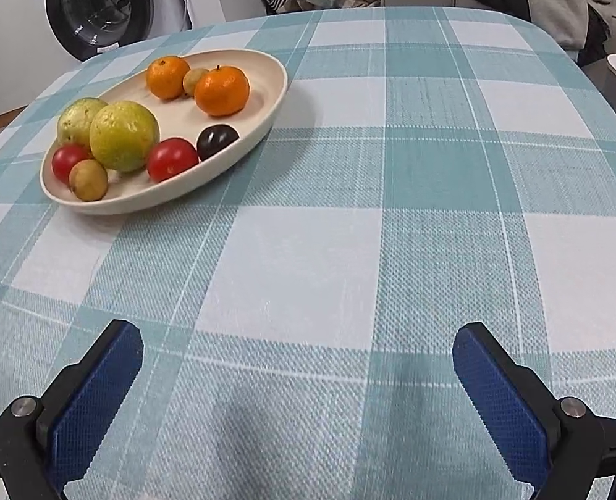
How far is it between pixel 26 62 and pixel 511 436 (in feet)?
6.584

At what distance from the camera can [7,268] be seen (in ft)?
0.674

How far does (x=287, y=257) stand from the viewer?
17.8cm

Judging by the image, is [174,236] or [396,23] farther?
[396,23]

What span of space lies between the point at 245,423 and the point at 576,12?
104.2 centimetres

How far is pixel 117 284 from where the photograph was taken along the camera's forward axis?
18.3 centimetres

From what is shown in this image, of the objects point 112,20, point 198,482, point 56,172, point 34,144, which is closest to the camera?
point 198,482

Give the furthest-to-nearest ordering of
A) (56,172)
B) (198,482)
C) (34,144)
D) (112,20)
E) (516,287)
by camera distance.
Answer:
(112,20) → (34,144) → (56,172) → (516,287) → (198,482)

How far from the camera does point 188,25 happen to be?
1.081 m

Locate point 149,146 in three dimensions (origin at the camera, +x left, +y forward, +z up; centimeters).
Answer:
(9.9, 21.6, 6.4)

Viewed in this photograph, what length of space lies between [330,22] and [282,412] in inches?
15.75

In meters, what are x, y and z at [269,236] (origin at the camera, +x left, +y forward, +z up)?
(0.019, 0.188, 0.007)

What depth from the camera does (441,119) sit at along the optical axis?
227 millimetres

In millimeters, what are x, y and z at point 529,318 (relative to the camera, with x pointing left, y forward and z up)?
(-92, 137, -30)

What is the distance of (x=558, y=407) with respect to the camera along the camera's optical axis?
0.065m

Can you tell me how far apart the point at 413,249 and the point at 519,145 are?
4.29 inches

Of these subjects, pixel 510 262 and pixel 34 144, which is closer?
pixel 510 262

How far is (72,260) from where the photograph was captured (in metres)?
0.199

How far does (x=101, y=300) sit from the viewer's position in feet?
0.581

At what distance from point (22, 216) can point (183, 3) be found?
1.124 metres

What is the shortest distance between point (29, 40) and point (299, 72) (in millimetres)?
1675

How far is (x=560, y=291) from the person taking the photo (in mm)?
140

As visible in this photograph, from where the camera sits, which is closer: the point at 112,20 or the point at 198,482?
the point at 198,482
